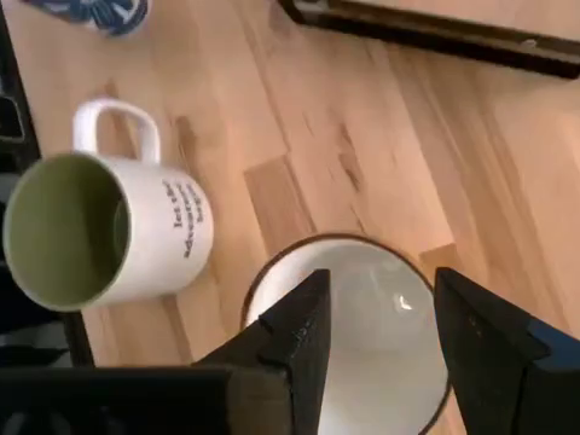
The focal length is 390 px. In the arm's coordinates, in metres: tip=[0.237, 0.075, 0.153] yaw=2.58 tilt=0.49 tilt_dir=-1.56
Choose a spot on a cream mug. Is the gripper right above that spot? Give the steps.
Cream mug: pixel (167, 232)
Where the gripper would land: (430, 256)
Offset right in the picture ≈ -0.158 m
Offset up in the picture ≈ 0.014 m
Picture right, in the arm's axes = (cos(yaw), sin(yaw)) = (cos(2.58), sin(2.58)) = (-0.846, 0.533)
Picture up, in the arm's axes = (-sin(yaw), cos(yaw)) = (-0.533, -0.846)
Move = offset right * picture right + offset up * picture up = -0.158 * (-0.846, 0.533) + 0.014 * (-0.533, -0.846) = (0.126, -0.096) m
Goal = tip + move = (0.237, 0.075) + (0.126, -0.096) = (0.363, -0.021) m
Length of the move = sqrt(0.126^2 + (-0.096)^2) = 0.158 m
Lined up (within 0.02 m)? 0.158 >= 0.02, so no
